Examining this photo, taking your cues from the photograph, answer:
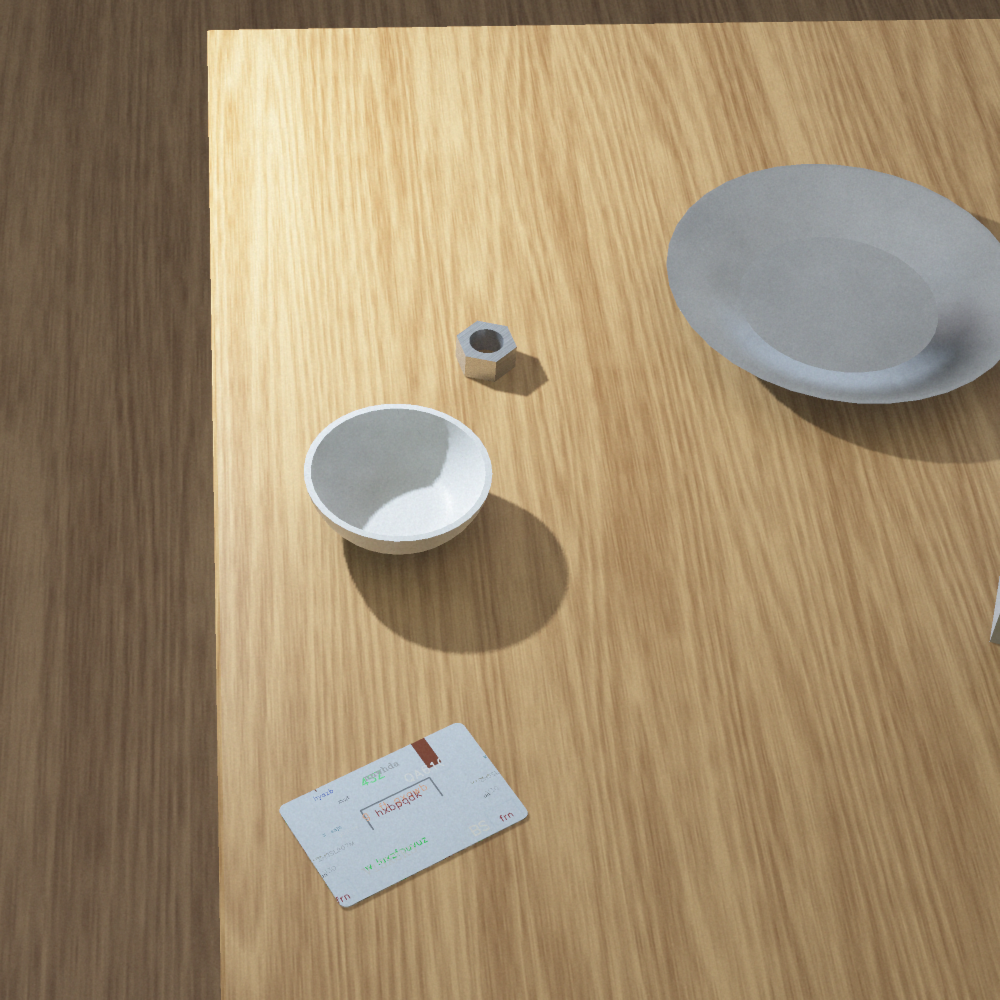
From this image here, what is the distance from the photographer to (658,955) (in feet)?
2.667

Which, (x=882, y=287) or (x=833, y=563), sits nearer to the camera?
(x=833, y=563)

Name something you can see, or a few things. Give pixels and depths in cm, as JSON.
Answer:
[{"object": "bowl", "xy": [397, 477], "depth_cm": 96.7}, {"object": "nut", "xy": [486, 341], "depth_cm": 102.9}]

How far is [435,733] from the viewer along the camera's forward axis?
0.876 meters

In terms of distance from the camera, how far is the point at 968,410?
102.3 centimetres

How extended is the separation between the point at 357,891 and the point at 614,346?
33.2 cm

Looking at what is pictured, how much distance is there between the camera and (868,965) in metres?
0.815

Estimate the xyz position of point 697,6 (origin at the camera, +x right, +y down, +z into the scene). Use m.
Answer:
(0.219, -0.547, 2.356)

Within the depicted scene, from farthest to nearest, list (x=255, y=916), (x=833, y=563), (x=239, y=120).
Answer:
(x=239, y=120) → (x=833, y=563) → (x=255, y=916)

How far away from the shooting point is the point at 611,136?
115.0 cm

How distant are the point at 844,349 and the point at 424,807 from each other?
1.108 ft

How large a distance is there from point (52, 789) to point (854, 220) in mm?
821

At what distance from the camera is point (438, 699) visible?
88.9cm

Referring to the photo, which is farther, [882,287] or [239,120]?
[239,120]

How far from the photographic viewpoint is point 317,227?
1087 mm

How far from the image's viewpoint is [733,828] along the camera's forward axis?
85.4cm

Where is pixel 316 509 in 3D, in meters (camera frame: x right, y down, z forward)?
(-0.080, 0.004, 0.925)

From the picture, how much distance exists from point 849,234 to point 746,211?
0.055 metres
